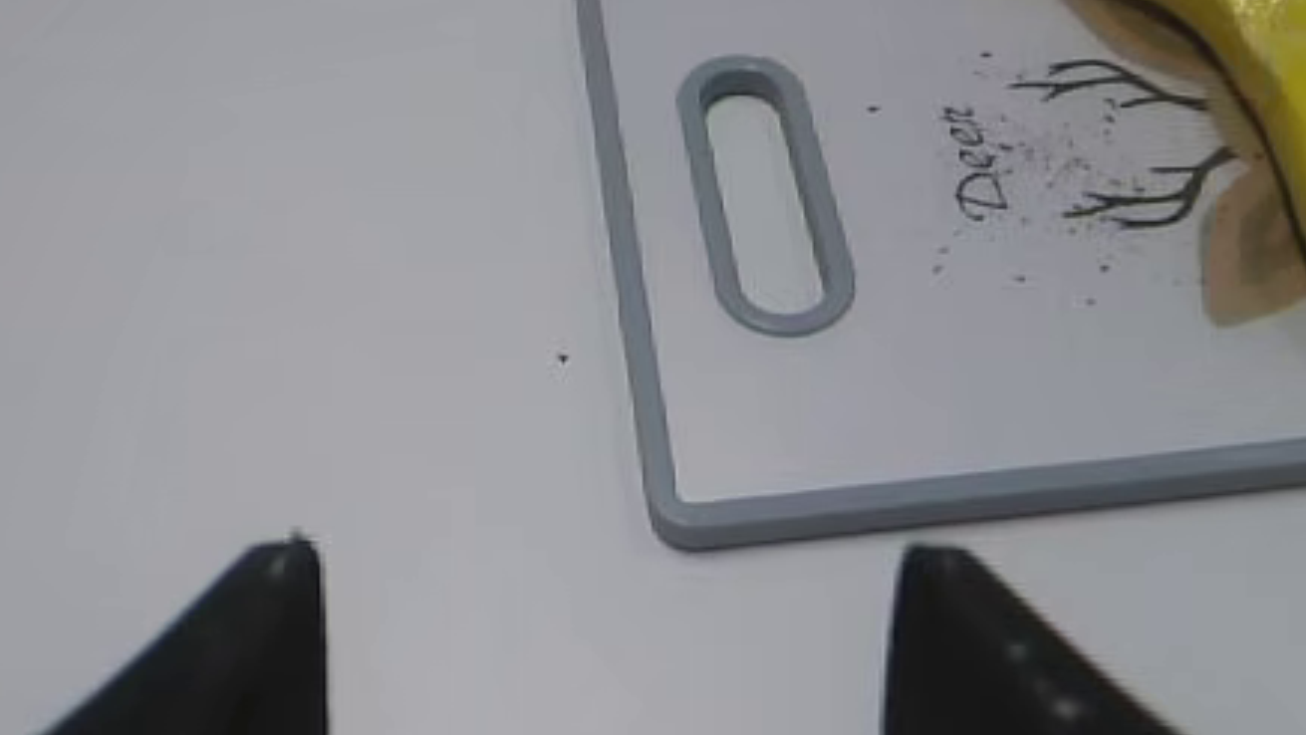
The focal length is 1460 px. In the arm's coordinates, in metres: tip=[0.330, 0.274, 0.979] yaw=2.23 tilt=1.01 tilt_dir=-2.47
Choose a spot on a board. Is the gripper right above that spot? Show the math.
Board: pixel (1071, 312)
Where the gripper would land: below the picture
Offset right in the picture ≈ 0.130 m
Offset up in the picture ≈ 0.192 m
Picture right, in the arm's axes = (cos(yaw), sin(yaw)) = (cos(2.23), sin(2.23)) = (-0.612, 0.790)
Picture up, in the arm's axes = (-sin(yaw), cos(yaw)) = (-0.790, -0.612)
Move = offset right × picture right + offset up × picture up = 0.130 × (-0.612, 0.790) + 0.192 × (-0.790, -0.612) = (-0.231, -0.015) m
Goal = tip + move = (0.330, 0.274) + (-0.231, -0.015) = (0.099, 0.259) m
Distance to move = √((-0.231)² + (-0.015)²) = 0.231 m
Lined up (within 0.02 m)? 0.231 ≥ 0.02, so no
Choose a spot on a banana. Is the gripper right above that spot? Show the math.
Banana: pixel (1304, 58)
Where the gripper would land: below the picture
Offset right in the picture ≈ 0.201 m
Offset up in the picture ≈ 0.261 m
Picture right, in the arm's axes = (cos(yaw), sin(yaw)) = (cos(2.23), sin(2.23)) = (-0.612, 0.790)
Picture up, in the arm's axes = (-sin(yaw), cos(yaw)) = (-0.790, -0.612)
Move = offset right × picture right + offset up × picture up = 0.201 × (-0.612, 0.790) + 0.261 × (-0.790, -0.612) = (-0.329, -0.001) m
Goal = tip + move = (0.330, 0.274) + (-0.329, -0.001) = (0.001, 0.273) m
Distance to move = √((-0.329)² + (-0.001)²) = 0.329 m
Lined up (within 0.02 m)? 0.329 ≥ 0.02, so no
